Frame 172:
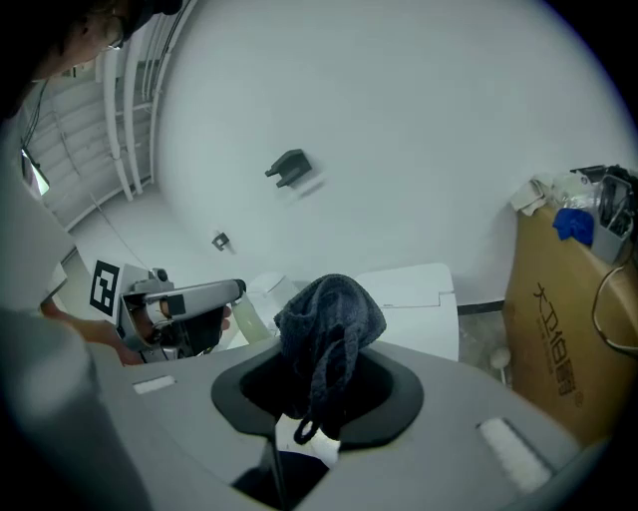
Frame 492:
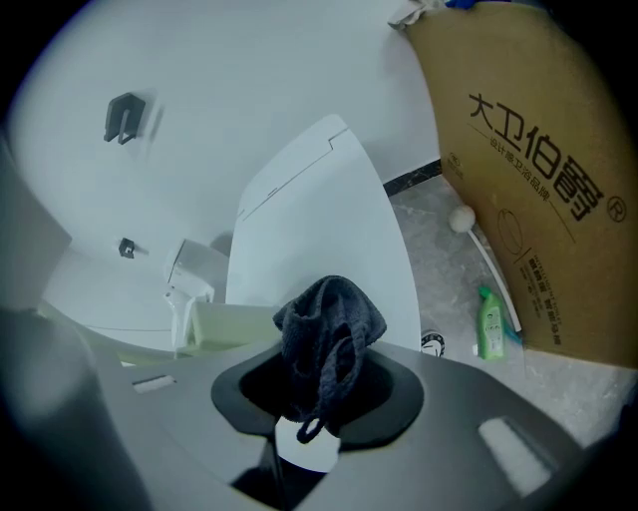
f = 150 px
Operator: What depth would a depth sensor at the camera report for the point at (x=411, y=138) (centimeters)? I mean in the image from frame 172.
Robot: 35.4
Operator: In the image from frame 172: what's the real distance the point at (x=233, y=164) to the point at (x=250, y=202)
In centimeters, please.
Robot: 26.2
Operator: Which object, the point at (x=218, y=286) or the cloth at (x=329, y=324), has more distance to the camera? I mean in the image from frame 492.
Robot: point at (x=218, y=286)
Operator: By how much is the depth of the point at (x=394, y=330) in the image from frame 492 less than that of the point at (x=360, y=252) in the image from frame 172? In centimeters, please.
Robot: 63.7
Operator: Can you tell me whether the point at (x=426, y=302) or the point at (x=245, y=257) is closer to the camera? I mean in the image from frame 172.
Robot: point at (x=426, y=302)
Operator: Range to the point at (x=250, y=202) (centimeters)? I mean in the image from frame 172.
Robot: 88.6
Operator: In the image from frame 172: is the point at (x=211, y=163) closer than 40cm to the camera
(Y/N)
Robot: N
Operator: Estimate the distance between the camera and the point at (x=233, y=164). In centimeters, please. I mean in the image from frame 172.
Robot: 73.5
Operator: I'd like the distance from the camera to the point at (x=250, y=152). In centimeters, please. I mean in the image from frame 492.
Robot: 46.8
